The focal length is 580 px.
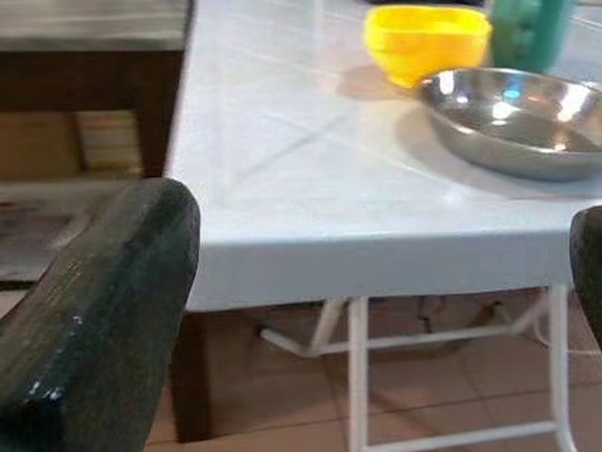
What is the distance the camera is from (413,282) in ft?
1.024

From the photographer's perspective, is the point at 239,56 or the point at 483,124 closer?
the point at 483,124

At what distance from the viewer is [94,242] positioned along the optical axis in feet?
0.252

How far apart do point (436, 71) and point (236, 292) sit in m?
0.245

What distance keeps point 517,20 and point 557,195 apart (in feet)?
0.730

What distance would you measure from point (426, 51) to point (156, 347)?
16.30 inches

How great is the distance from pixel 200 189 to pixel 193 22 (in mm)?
421

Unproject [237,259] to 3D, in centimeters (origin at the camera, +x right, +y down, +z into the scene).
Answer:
(-3.0, 1.6, 29.2)

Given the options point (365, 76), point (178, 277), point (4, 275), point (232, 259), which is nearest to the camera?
point (178, 277)

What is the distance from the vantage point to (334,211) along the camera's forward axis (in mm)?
318

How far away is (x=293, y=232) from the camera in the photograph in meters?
0.297

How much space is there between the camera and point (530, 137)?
41.0cm

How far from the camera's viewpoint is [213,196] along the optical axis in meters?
0.328

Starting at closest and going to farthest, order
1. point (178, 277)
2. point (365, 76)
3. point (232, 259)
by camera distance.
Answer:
1. point (178, 277)
2. point (232, 259)
3. point (365, 76)

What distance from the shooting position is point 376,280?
0.308m

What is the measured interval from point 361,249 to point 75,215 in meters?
0.946

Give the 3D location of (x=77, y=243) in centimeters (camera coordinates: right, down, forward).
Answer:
(-2.9, 0.2, 7.8)

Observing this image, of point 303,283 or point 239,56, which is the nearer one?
point 303,283

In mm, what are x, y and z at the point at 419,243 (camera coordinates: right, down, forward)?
(63, 9, 302)

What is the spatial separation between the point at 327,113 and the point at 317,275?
17.9 centimetres

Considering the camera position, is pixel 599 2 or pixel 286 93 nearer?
pixel 286 93

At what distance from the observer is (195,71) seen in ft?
1.707

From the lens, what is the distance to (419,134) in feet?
1.351
